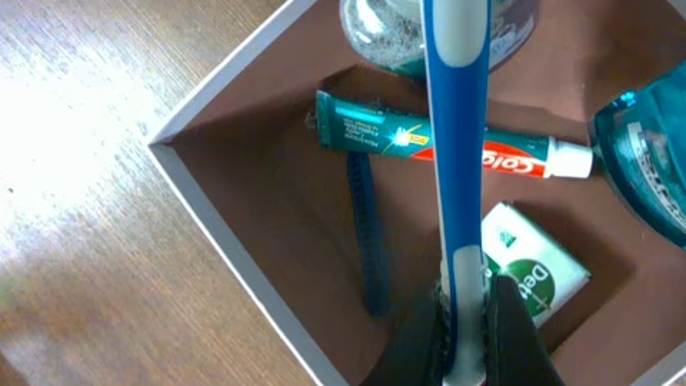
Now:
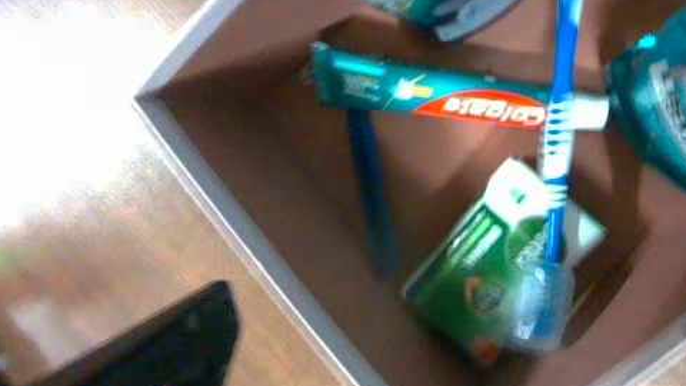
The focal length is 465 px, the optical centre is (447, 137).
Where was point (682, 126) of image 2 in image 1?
[656, 181]
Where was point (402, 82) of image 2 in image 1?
[400, 130]
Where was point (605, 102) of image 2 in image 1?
[589, 152]
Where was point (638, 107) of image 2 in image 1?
[619, 159]
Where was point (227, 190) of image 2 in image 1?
[234, 232]
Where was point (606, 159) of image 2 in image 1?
[591, 205]
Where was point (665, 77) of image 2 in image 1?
[640, 137]
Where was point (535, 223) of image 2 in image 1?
[524, 266]
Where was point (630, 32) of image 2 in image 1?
[614, 86]
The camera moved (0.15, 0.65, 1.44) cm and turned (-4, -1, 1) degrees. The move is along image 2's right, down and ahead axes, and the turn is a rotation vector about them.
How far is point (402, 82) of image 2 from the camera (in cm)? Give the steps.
Match in image 1: (400, 130)
Lens distortion: small
With the camera's turn undone = (400, 130) rotated by (4, 1, -1) degrees = (408, 98)
Disparity in y = 98 - 82 = 16 px
Pixels from centre = 98 - 137 = -39 px
Depth = (focal length × move down - pixels from centre × move ahead) / disparity = (465 × 0.65 - (-39) × 1.44) / 16 = (302.25 - (-56.16)) / 16 = 358.41 / 16 = 22.4 cm
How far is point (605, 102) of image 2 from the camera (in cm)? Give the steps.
Match in image 1: (589, 152)
Lens distortion: small
With the camera's turn undone = (589, 152) rotated by (4, 1, -1) degrees = (598, 117)
Disparity in y = 117 - 102 = 15 px
Pixels from centre = 117 - 137 = -20 px
Depth = (focal length × move down - pixels from centre × move ahead) / disparity = (465 × 0.65 - (-20) × 1.44) / 15 = (302.25 - (-28.8)) / 15 = 331.05 / 15 = 22.1 cm
